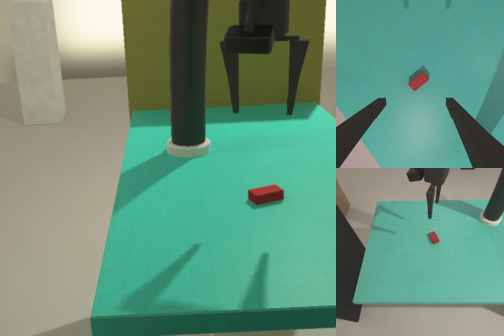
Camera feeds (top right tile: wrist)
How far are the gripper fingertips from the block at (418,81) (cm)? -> 12.8 centimeters
